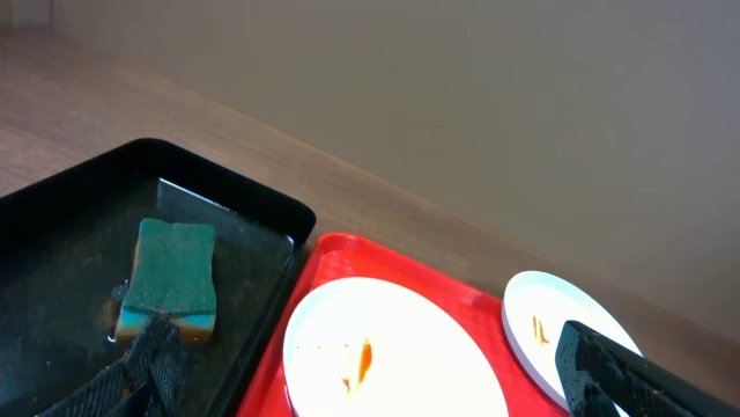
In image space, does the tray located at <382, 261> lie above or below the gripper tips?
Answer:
Above.
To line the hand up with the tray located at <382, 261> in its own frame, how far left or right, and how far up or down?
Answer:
1.3 centimetres right; 16.8 centimetres down.
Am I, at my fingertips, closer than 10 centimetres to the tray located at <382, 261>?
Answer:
No.
